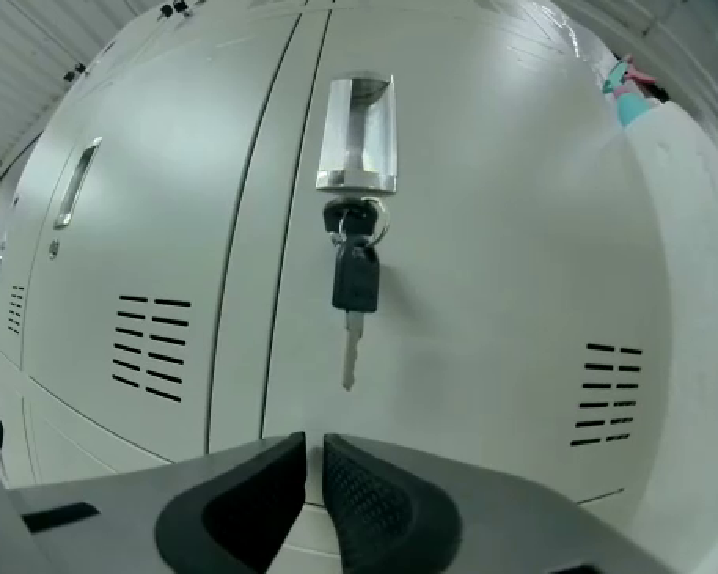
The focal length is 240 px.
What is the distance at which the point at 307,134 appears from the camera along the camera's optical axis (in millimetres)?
135

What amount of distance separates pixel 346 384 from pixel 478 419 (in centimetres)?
6.6

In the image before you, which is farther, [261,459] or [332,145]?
[332,145]

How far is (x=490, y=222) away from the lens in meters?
0.12

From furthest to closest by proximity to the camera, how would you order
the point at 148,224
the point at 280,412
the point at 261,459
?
the point at 148,224 → the point at 280,412 → the point at 261,459

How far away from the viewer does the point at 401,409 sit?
4.01 inches

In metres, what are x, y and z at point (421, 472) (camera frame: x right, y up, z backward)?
(0.026, -0.065, -0.072)

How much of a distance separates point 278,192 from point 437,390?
13.1 centimetres

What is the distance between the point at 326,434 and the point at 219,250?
0.12 metres

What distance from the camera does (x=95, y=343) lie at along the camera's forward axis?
4.09 inches

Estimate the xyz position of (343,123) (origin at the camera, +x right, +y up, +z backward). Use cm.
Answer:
(-0.6, 10.1, -13.6)

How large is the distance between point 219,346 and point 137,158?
185 mm

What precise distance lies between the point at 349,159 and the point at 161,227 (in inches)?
4.98

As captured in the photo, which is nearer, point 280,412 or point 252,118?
point 280,412

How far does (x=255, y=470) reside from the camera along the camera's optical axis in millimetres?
58

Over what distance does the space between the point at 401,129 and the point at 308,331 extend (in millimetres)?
129

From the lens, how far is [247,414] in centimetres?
10.0

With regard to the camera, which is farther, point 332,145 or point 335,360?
point 332,145

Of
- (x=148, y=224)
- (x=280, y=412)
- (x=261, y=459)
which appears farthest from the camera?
(x=148, y=224)

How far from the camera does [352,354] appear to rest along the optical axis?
107 millimetres

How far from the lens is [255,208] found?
124 millimetres

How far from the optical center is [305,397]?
102 mm

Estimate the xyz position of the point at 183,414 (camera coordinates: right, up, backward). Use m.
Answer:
(-0.097, -0.071, -0.098)
